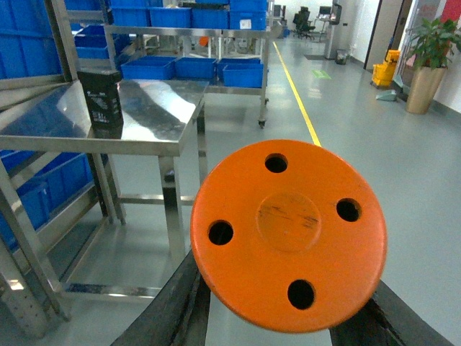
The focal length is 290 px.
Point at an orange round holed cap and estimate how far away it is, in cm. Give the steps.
Position in the image: (289, 238)
Edges: (190, 225), (386, 248)
Span in the image = √((386 − 190)² + (248 − 225)²) = 197 px
True span ≈ 4.4 cm
Distance from the camera = focal length × true span ÷ span in the image = 290 × 4.4 ÷ 197 = 6.5 cm
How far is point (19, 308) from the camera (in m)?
0.935
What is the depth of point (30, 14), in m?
1.003
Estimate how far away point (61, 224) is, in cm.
120.7
